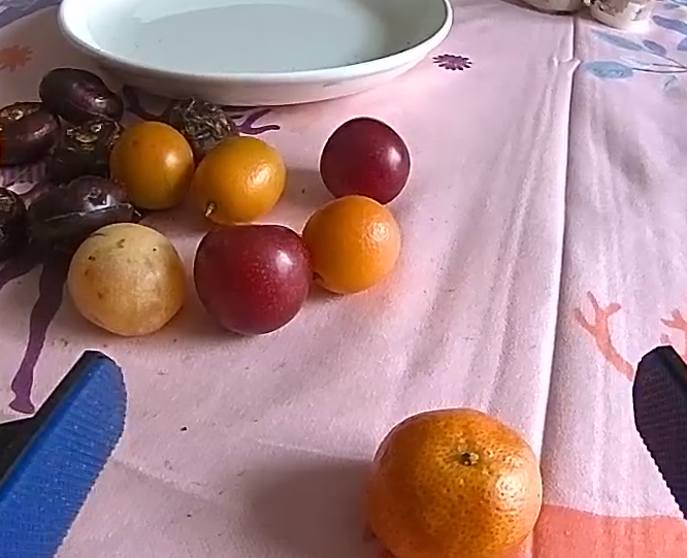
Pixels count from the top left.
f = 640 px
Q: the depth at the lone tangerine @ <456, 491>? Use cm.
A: 14.5 cm
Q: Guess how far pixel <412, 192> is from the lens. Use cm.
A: 29.3 cm
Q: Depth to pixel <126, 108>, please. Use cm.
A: 33.3 cm
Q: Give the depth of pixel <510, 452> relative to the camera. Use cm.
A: 15.4 cm
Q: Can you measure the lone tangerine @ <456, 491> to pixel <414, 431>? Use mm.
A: 20 mm
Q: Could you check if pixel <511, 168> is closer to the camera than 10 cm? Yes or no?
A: No
